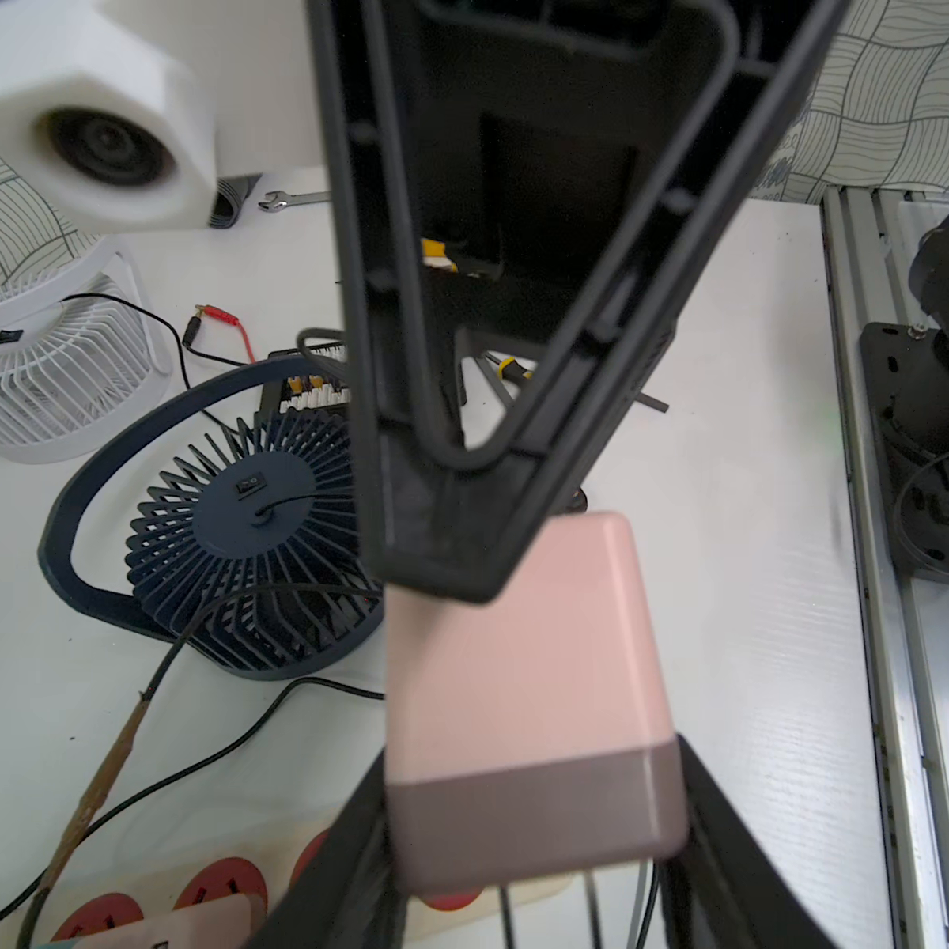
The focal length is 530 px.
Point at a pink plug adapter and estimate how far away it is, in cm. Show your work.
Pixel: (518, 682)
Edge pixels: (386, 726), (662, 678)
Apparent size = √((662 - 386)² + (726 - 678)²) = 280 px
Physical size ≈ 4.1 cm
Depth = focal length · physical size / apparent size = 530 · 4.1 / 280 = 7.8 cm
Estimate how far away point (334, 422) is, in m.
0.299
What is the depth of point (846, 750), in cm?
25.1
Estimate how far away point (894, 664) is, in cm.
27.0
